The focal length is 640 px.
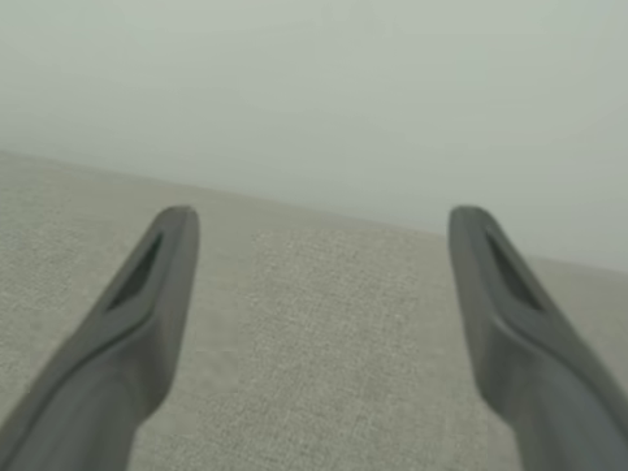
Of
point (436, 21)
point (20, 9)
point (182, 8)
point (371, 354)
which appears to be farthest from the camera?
point (20, 9)

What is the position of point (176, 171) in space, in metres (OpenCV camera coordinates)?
(-0.159, -0.075, 0.727)

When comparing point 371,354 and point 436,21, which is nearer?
point 371,354

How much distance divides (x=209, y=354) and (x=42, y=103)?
0.537m

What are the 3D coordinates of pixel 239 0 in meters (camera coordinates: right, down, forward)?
(-0.073, -0.231, 0.609)

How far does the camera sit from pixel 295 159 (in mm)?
667

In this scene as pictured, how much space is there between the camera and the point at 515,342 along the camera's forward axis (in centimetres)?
8.1

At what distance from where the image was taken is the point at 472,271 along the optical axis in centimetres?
9.2

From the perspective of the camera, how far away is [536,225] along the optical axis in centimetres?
60.9

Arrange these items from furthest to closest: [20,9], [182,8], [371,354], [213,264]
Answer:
[20,9] → [182,8] → [213,264] → [371,354]

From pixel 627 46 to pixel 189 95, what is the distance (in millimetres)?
428

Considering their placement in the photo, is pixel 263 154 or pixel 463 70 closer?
pixel 463 70

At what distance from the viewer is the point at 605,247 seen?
0.595m

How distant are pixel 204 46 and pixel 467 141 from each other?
11.16 inches

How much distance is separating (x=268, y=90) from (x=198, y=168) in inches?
5.26

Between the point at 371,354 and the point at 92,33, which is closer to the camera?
the point at 371,354

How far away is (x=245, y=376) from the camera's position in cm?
33.4

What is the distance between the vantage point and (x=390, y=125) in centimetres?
61.3

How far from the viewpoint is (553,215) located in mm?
599

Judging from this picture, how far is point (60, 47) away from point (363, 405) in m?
0.582

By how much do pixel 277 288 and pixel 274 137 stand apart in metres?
0.297

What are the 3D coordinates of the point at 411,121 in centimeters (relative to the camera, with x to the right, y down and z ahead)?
(9.4, -11.0, 60.5)

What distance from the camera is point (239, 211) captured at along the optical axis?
50.3cm
